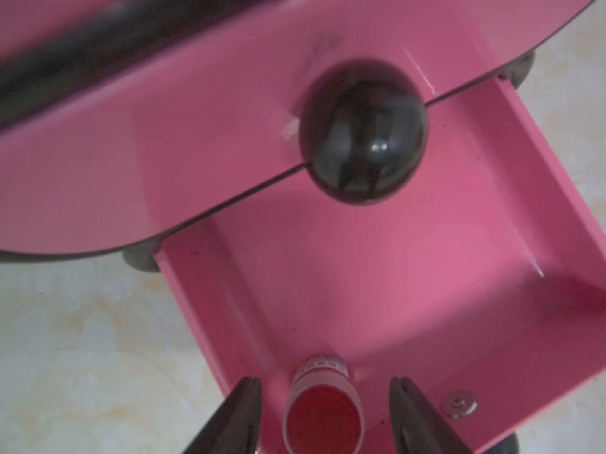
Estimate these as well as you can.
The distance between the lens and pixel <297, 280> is 14 cm.
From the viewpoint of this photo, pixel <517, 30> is 8 cm away.
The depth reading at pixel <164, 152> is 6 cm.
